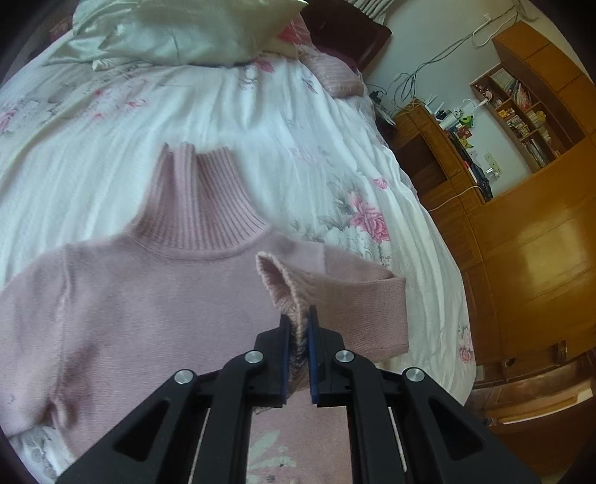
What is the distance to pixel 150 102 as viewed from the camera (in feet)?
0.90

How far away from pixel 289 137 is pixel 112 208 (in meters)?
0.34

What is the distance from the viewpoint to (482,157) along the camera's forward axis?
1577mm

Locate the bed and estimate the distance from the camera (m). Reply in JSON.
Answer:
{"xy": [279, 123], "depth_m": 0.441}

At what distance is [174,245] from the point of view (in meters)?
0.22

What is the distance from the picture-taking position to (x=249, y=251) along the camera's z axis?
0.884 ft

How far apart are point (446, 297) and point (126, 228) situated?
2.298 ft

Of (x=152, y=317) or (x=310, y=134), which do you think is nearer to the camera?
(x=152, y=317)

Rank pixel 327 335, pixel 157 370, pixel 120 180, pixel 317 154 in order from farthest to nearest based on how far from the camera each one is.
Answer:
pixel 317 154, pixel 120 180, pixel 157 370, pixel 327 335

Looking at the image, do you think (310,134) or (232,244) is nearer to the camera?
(232,244)

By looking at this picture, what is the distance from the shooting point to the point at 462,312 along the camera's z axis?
1.908 ft

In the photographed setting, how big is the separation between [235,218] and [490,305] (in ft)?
5.60

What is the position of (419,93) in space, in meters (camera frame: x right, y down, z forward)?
(1.144, -1.489, 1.522)

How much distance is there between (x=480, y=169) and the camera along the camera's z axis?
1.29 meters

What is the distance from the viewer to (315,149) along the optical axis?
0.46 metres

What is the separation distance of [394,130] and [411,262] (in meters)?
1.66

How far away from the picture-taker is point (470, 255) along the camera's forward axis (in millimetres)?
1307

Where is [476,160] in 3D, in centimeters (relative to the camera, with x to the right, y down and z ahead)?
(181.0, -93.0, 163.6)
